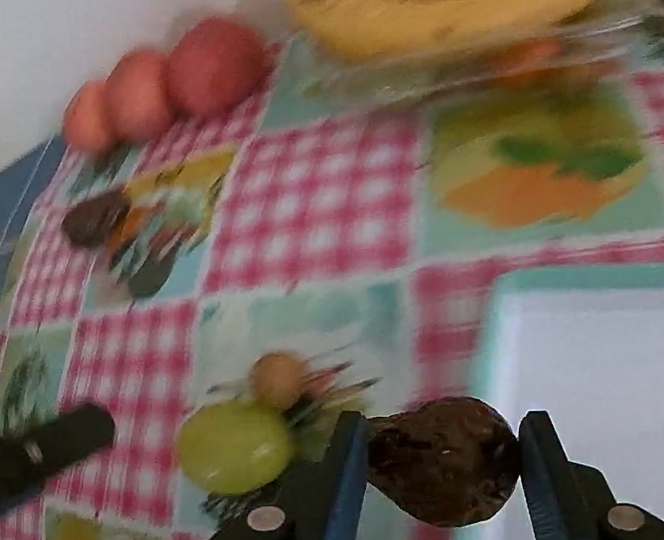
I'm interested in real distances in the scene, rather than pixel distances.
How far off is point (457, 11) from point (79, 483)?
0.333 metres

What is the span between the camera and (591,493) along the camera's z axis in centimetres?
6.9

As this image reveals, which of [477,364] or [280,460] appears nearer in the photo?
[477,364]

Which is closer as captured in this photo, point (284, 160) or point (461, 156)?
point (461, 156)

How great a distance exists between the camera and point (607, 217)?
0.188 metres

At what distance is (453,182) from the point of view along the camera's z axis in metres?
0.235

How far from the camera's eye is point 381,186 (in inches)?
10.00

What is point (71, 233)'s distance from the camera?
12.96 inches

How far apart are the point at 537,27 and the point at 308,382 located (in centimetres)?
19.9

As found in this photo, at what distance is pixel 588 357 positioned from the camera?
0.545 ft

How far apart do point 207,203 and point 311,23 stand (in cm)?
13.2

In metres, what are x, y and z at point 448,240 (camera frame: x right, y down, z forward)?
(0.052, -0.013, 0.219)

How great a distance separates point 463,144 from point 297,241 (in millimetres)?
100

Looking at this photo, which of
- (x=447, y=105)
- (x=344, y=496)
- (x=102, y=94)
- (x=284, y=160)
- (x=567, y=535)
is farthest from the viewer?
(x=102, y=94)

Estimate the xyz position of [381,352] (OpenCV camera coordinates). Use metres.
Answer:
(0.021, 0.035, 0.211)

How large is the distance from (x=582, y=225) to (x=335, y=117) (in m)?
0.180

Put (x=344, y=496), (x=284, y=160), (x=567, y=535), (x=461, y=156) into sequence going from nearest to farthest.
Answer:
(x=567, y=535) < (x=344, y=496) < (x=461, y=156) < (x=284, y=160)

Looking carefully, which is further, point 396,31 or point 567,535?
point 396,31

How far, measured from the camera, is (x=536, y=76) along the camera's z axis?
0.237 m

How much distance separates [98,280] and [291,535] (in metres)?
0.308

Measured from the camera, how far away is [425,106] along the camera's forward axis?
28.3 centimetres

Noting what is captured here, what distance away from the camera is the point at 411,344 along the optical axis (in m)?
0.206

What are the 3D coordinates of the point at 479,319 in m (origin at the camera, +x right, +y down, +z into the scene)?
(0.060, 0.020, 0.196)
